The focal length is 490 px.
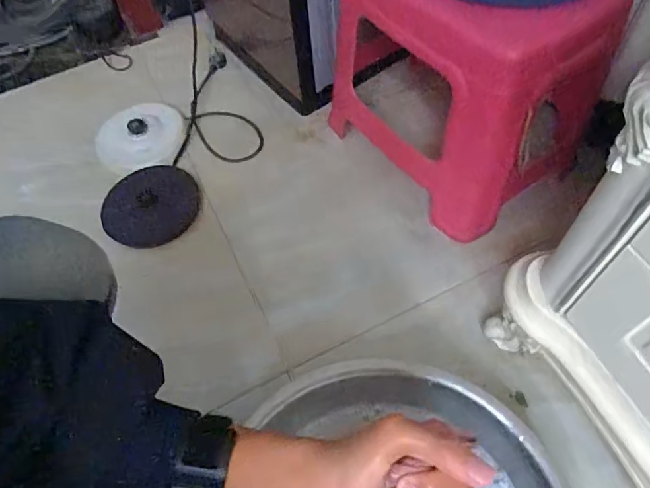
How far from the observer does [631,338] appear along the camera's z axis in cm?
40.7

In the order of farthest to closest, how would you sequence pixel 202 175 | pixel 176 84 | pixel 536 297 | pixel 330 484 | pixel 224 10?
pixel 224 10 > pixel 176 84 > pixel 202 175 > pixel 536 297 > pixel 330 484

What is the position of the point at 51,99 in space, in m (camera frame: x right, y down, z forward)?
(-0.572, -0.302, 1.032)

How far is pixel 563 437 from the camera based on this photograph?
596 mm

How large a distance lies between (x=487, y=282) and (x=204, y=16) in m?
0.89

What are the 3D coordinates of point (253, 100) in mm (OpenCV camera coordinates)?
(-137, -275, 946)

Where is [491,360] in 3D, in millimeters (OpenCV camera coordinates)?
(220, 155, 655)

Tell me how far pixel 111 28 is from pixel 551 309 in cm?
114.8

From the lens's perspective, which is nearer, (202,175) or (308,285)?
(308,285)

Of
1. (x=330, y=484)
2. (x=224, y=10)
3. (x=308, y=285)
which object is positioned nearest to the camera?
(x=330, y=484)

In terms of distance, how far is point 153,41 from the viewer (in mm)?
1064

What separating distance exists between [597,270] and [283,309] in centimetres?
42.4

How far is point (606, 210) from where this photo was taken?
14.65 inches

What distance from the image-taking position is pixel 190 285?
72.9 centimetres

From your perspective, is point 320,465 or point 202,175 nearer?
point 320,465

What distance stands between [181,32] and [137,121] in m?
0.27

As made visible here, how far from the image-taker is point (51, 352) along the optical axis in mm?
334

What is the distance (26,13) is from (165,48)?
17.51 inches

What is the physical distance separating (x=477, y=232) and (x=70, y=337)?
56.9 centimetres

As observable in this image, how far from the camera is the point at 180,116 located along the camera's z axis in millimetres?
934

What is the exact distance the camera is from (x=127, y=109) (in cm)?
94.3

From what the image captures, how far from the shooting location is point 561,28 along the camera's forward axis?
525mm
